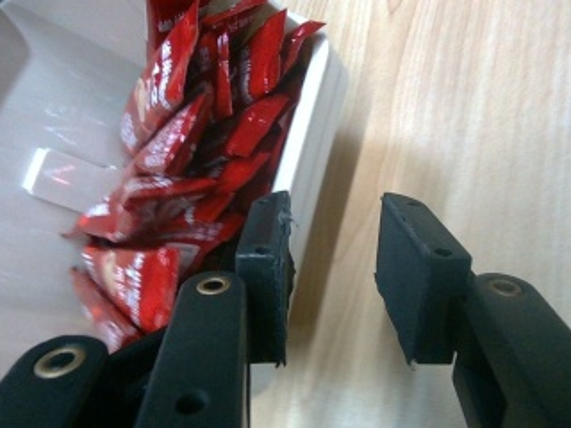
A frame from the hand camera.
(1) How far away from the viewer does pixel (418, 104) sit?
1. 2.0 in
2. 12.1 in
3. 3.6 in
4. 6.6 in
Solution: 4.
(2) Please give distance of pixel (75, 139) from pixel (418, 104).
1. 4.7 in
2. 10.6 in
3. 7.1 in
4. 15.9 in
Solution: 3.
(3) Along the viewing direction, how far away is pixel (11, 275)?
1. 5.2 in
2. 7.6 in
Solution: 2.
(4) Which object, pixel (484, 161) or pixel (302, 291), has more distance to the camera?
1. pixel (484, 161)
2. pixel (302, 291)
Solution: 2.
